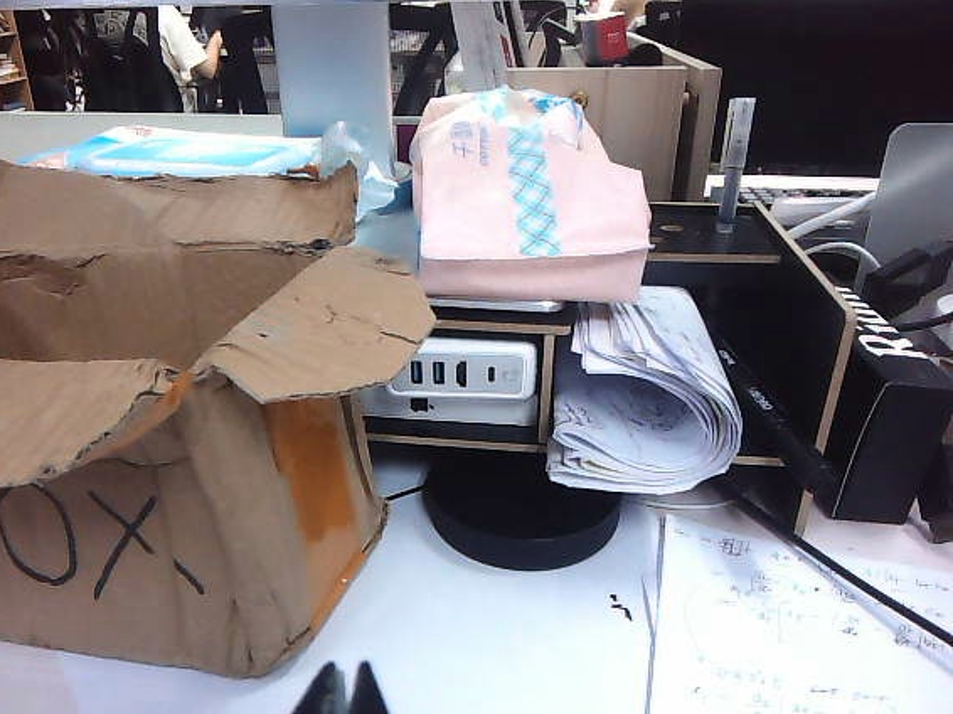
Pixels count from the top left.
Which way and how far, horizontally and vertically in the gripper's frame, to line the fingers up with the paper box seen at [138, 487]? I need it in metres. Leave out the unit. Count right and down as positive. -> (-0.096, 0.096)
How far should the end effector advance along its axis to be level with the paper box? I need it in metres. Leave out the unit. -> 0.149
